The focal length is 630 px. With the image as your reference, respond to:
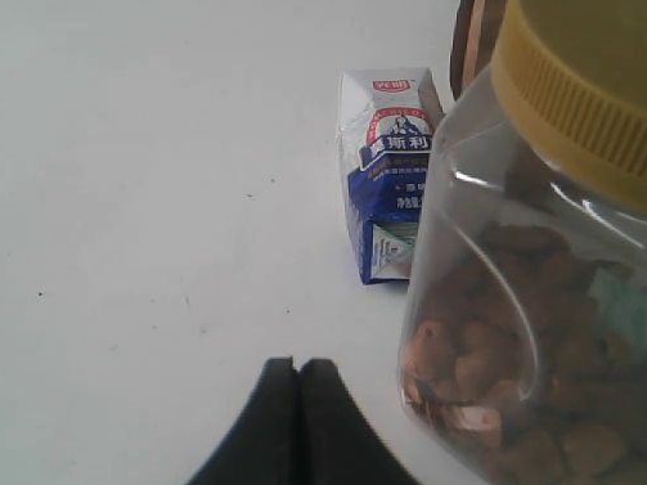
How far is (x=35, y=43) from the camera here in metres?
0.420

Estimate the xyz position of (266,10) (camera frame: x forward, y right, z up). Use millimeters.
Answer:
(449, -40, 165)

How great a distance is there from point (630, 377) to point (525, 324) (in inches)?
0.96

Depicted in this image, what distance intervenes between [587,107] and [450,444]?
5.79 inches

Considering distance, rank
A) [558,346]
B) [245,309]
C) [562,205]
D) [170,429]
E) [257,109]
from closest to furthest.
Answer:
[562,205] → [558,346] → [170,429] → [245,309] → [257,109]

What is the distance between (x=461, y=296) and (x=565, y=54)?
0.073 meters

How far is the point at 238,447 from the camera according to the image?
0.084 m

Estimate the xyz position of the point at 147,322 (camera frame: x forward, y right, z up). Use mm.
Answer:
(264, -74, -34)

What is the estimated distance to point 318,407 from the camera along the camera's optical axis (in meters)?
0.095

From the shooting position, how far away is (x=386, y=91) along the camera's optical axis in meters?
0.292

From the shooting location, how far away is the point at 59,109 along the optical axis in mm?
368

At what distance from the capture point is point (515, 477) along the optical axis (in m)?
0.200

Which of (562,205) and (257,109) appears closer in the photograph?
(562,205)

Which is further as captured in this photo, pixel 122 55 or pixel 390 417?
pixel 122 55

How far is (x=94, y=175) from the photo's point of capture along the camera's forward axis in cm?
32.8

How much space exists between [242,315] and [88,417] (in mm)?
71

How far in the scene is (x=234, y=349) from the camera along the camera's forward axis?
25.4 cm

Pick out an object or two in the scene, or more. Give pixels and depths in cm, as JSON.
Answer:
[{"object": "blue-white carton", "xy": [390, 167], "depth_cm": 25.6}, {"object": "jar", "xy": [564, 290], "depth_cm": 14.0}]
